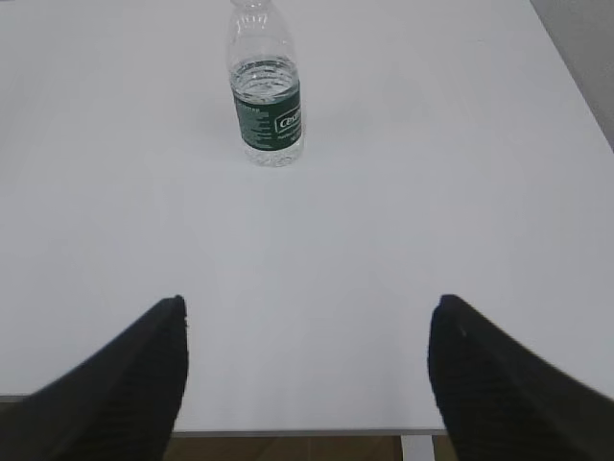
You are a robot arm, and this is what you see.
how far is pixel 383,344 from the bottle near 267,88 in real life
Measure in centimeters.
22.1 centimeters or so.
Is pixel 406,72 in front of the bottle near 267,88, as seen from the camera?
no
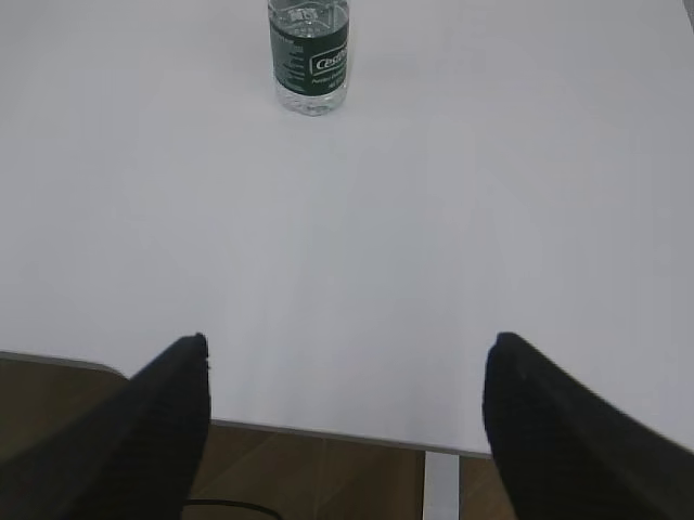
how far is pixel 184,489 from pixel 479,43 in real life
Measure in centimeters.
47.1 centimeters or so.
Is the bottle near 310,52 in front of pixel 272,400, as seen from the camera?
no
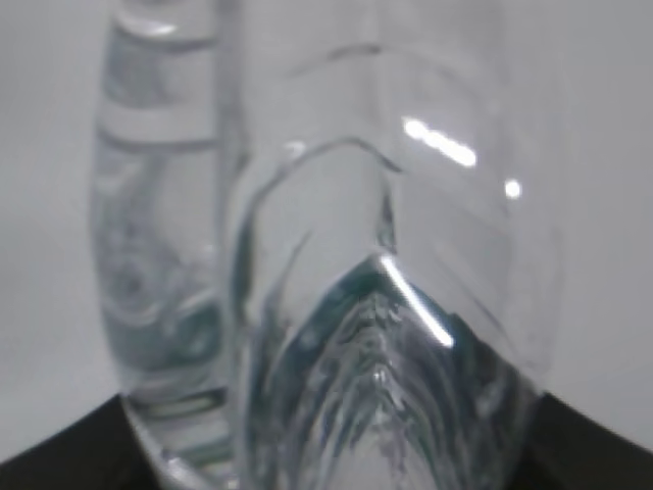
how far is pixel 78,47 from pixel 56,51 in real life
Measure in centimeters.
1.4 centimeters or so.
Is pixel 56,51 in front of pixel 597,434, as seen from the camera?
no
